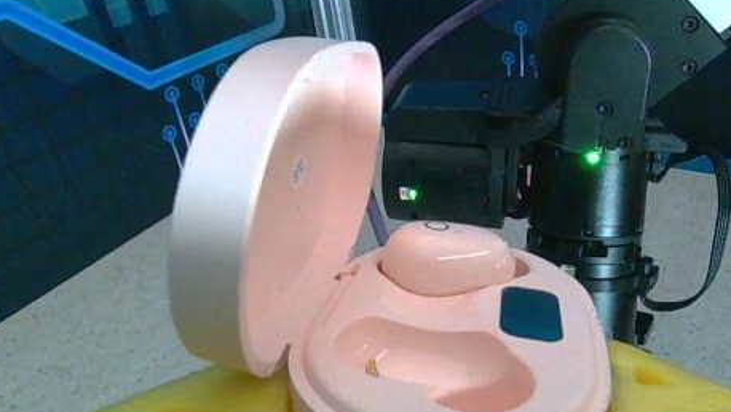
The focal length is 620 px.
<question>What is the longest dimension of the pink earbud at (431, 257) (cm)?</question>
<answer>1.9 centimetres.</answer>
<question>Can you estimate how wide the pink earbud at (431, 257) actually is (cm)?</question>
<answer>1.0 centimetres.</answer>
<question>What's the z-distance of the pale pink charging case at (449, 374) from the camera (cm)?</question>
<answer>7.6 centimetres.</answer>
